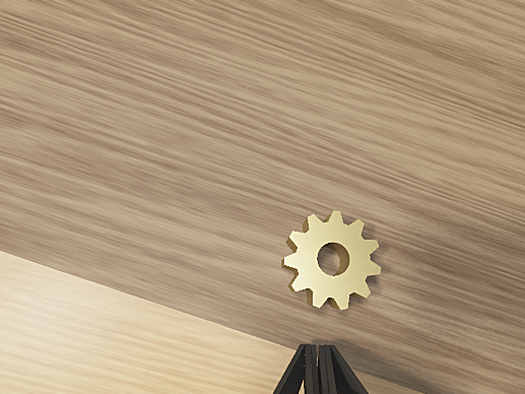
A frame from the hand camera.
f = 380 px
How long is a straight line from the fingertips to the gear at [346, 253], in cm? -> 3.8 cm
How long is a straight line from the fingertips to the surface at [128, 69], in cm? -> 13.3 cm
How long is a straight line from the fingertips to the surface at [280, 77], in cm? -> 11.1 cm
